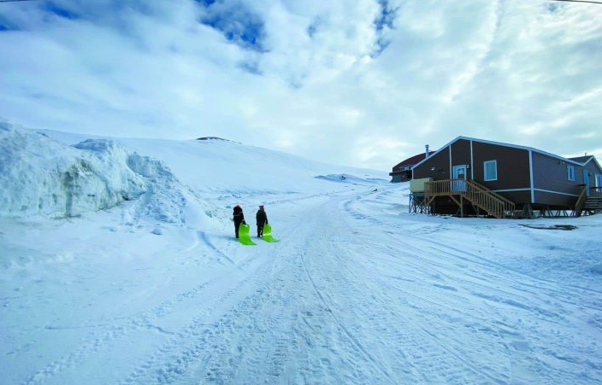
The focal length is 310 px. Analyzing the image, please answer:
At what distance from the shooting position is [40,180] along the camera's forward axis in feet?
24.4

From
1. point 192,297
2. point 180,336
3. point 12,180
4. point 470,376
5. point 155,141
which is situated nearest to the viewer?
point 470,376

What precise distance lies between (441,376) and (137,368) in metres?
3.05

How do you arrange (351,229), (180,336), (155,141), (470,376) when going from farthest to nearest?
(155,141)
(351,229)
(180,336)
(470,376)

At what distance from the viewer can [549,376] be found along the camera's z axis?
300cm

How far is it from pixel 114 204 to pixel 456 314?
9.99m

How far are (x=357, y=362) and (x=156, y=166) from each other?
12.9 meters

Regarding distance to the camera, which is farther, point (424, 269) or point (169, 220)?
point (169, 220)

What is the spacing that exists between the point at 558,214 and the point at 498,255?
19638 mm

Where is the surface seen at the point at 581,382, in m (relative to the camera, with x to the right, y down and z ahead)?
(2.62, 1.78, 2.90)

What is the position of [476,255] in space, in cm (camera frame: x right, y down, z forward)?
(489, 176, 864)

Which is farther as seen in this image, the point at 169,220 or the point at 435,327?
the point at 169,220

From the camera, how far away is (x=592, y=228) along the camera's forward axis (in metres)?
11.1

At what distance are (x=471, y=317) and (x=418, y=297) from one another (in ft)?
3.05

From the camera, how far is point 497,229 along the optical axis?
13179 millimetres

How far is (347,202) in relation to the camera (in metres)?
30.8

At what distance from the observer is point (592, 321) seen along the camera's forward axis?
14.1 feet

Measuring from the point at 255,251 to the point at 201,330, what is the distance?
211 inches

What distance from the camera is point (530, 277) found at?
661 centimetres

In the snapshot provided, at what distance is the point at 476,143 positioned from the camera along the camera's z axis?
22.0 meters

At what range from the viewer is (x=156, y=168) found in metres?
13.6

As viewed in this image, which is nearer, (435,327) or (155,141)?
(435,327)

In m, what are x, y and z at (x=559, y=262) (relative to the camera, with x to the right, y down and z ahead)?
(6.06, 1.65, 7.28)
